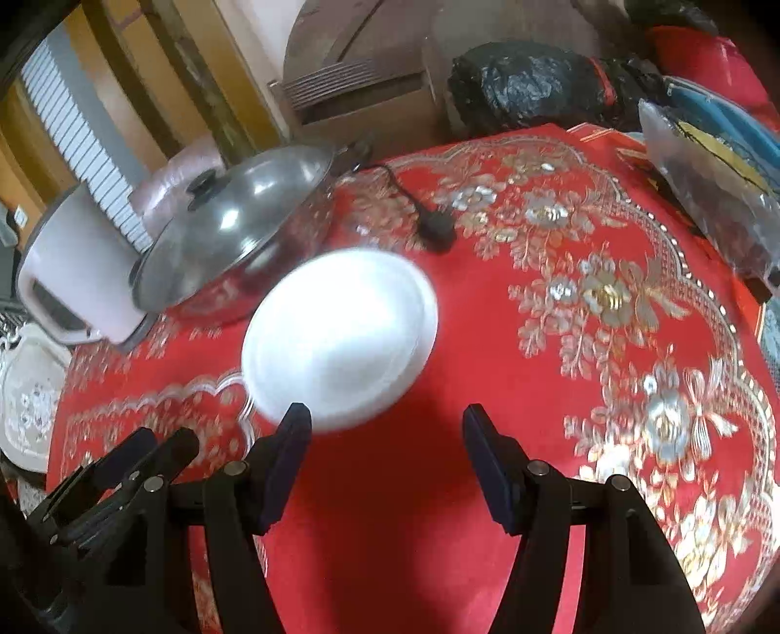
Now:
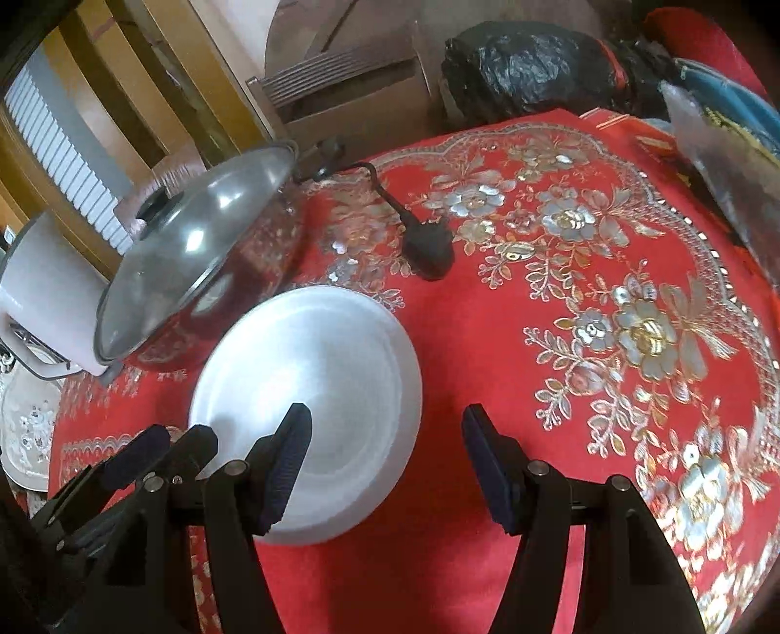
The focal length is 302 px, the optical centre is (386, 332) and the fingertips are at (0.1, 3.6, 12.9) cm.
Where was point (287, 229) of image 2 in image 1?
[322, 213]
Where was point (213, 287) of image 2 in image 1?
[264, 251]
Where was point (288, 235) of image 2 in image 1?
[323, 217]
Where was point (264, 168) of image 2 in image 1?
[299, 162]
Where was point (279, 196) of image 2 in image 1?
[320, 184]
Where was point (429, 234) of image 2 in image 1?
[437, 221]
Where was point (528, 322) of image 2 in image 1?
[511, 283]
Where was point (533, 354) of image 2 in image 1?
[515, 305]
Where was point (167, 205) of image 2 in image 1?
[216, 184]
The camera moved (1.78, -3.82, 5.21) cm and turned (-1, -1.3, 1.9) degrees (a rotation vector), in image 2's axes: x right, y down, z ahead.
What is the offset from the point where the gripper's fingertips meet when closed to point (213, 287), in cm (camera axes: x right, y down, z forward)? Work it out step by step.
Match in image 1: (264, 251)
Lens distortion: too large to triangulate
Estimated depth ≈ 16.1 cm
Right of the camera ≈ -10.6 cm
Down from the camera ≈ -2.7 cm
From the fingertips = (right, down, depth) − fingertips = (-10.6, -2.7, 16.1) − (0.1, 3.6, 12.9) = (-10.7, -6.3, 3.2) cm
Between the fingers? no
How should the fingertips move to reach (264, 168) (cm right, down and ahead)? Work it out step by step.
Match in image 1: (299, 162)
Lens distortion: too large to triangulate
Estimated depth ≈ 22.7 cm
Right of the camera ≈ -10.9 cm
Down from the camera ≈ -14.7 cm
From the fingertips = (right, down, depth) − fingertips = (-10.9, -14.7, 22.7) − (0.1, 3.6, 12.9) = (-11.0, -18.3, 9.8) cm
Between the fingers? no
